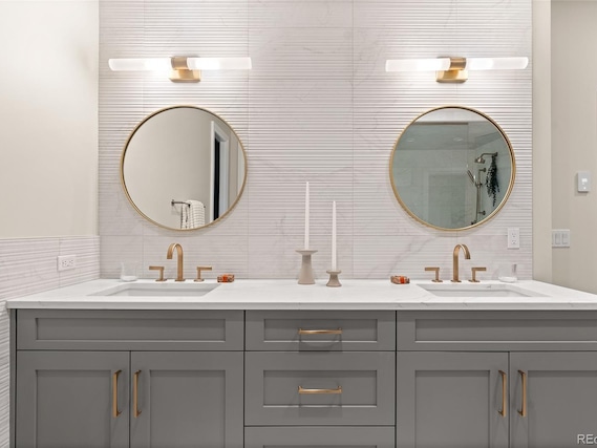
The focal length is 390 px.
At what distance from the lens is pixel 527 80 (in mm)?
2071

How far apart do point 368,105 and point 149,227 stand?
4.40 feet

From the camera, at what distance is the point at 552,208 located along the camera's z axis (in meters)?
2.27

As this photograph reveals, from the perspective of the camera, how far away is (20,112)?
157 centimetres

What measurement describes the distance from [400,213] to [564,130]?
114 cm

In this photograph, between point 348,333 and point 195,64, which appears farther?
point 195,64

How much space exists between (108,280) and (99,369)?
664 mm

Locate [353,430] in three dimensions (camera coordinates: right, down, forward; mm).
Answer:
(207, 780, 1480)

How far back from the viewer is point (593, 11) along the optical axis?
2298 mm

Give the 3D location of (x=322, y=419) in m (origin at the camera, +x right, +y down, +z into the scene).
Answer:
(0.09, 0.74, 1.48)

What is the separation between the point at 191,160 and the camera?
212cm

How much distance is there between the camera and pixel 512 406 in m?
1.46

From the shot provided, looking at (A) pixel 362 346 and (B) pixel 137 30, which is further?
(B) pixel 137 30

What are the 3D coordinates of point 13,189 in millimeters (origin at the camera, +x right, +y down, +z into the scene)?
(-1088, -132, 1535)

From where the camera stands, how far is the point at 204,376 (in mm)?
1494

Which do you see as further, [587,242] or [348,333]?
[587,242]

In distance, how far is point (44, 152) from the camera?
1713mm

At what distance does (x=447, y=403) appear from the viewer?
57.7 inches

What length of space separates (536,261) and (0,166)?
2.46m

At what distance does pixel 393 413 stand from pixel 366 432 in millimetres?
126

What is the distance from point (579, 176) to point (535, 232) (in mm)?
517
